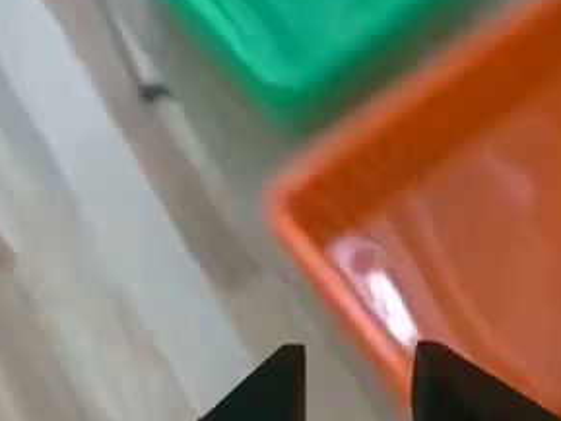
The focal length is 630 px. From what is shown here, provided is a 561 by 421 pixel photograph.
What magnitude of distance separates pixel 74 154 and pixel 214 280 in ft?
0.40

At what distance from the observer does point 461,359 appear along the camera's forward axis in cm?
9.5

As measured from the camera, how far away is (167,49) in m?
0.43

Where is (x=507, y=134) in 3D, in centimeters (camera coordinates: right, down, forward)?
(14.3, -4.7, 39.8)

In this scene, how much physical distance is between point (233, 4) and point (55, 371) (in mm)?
263

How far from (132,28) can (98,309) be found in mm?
192

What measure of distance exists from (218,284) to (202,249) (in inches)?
0.94

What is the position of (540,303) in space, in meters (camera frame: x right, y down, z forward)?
(0.154, 0.055, 0.364)

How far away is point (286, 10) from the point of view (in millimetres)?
436

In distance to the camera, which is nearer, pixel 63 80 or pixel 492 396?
pixel 492 396

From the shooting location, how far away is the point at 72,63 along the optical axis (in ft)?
1.40

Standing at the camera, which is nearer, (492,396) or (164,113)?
(492,396)

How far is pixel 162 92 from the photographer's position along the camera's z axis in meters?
0.42

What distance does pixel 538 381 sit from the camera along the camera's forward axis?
348 mm

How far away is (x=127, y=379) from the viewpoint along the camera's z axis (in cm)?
35.8

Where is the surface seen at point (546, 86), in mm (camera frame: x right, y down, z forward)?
(169, -78, 400)

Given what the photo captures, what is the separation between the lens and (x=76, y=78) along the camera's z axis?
0.42 meters

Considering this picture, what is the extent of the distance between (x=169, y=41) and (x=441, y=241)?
0.730 ft

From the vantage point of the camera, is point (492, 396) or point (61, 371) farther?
point (61, 371)

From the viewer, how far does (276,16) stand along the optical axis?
434mm

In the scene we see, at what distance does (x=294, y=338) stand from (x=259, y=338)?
0.068 feet
